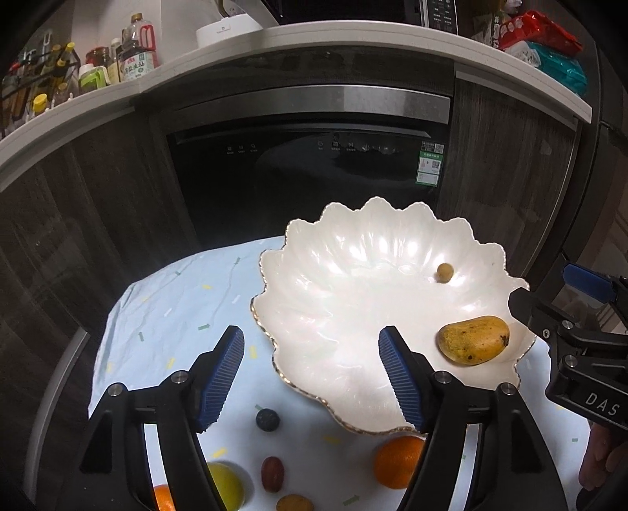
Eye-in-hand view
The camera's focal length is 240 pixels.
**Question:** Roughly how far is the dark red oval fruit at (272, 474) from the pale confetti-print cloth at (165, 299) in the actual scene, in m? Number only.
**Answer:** 0.254

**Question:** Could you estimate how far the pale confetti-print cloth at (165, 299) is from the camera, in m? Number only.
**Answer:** 0.284

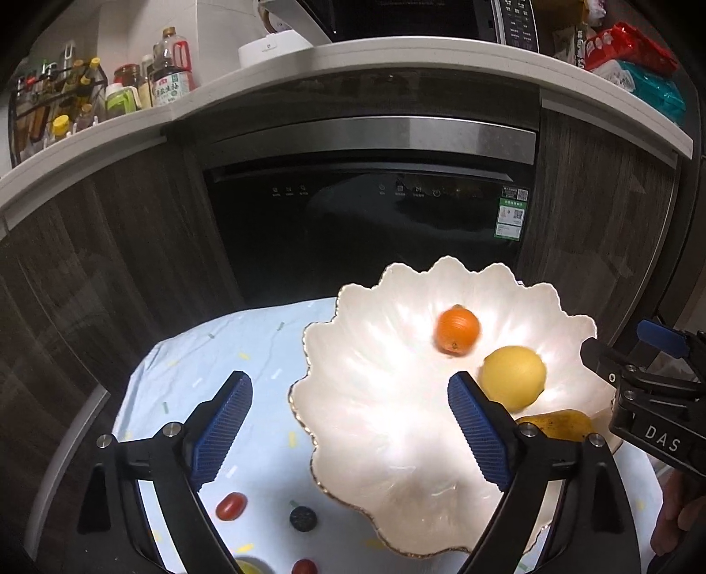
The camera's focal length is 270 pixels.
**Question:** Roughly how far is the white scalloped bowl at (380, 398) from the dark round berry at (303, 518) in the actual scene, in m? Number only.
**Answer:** 0.126

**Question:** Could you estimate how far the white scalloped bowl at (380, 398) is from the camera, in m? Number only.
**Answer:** 0.234

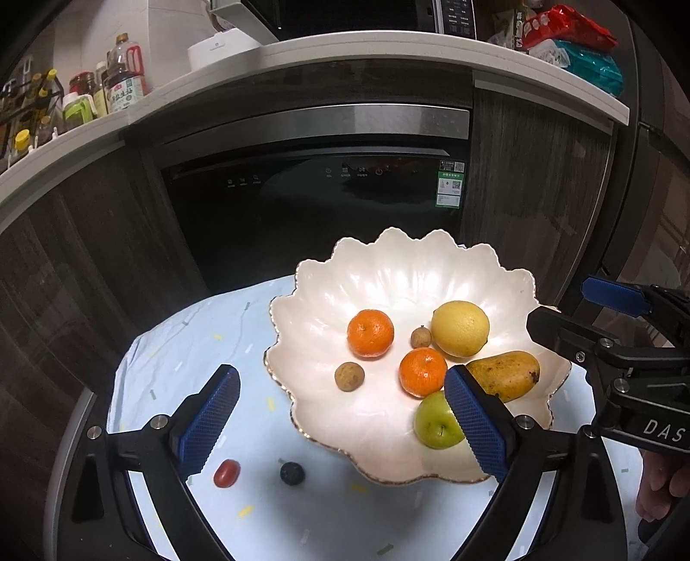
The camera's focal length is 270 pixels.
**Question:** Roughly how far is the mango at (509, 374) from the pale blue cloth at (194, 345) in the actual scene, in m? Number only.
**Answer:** 0.346

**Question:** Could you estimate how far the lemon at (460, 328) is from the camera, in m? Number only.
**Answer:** 0.225

